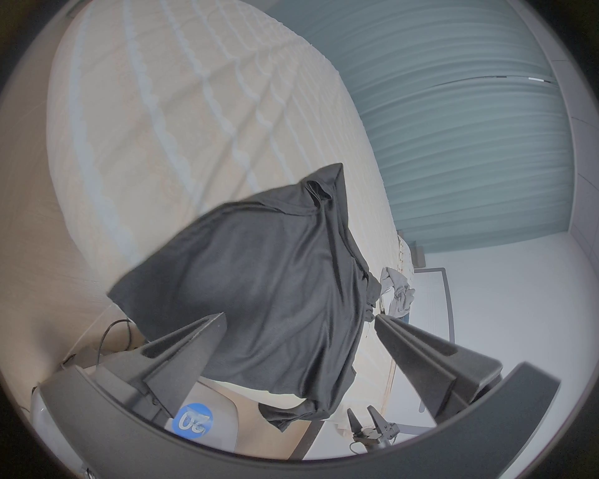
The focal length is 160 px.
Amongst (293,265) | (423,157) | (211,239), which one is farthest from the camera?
(423,157)

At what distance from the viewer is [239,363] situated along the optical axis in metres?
0.137

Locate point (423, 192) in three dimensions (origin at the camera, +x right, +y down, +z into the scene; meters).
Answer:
(1.230, -0.463, 1.318)

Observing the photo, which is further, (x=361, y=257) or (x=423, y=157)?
(x=423, y=157)

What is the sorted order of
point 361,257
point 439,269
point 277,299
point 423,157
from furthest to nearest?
point 439,269 > point 423,157 > point 361,257 > point 277,299

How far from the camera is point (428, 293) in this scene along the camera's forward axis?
1.199 m

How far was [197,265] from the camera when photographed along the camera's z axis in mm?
128

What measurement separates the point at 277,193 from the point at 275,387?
0.263m

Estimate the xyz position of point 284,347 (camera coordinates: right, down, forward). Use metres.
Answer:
(-0.019, 0.145, 0.191)

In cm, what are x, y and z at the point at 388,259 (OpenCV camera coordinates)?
(51.2, 11.7, 85.1)

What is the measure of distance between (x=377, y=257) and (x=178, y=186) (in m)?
0.686

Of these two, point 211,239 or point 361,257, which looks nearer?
point 211,239

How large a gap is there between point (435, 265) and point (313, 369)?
1.893 meters

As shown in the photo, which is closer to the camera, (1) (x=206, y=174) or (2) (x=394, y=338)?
(2) (x=394, y=338)

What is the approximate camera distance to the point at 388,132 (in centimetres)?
118.5

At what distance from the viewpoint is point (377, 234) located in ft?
2.223

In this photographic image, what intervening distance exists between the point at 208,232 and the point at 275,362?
0.177 meters

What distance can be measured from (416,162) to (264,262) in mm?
1691

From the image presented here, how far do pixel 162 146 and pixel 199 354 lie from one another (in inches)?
6.54

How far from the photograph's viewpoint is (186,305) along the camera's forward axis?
0.375ft

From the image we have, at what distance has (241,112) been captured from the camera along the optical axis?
6.91 inches

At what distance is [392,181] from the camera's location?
1.424 metres

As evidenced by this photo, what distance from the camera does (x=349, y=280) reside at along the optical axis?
0.367 meters
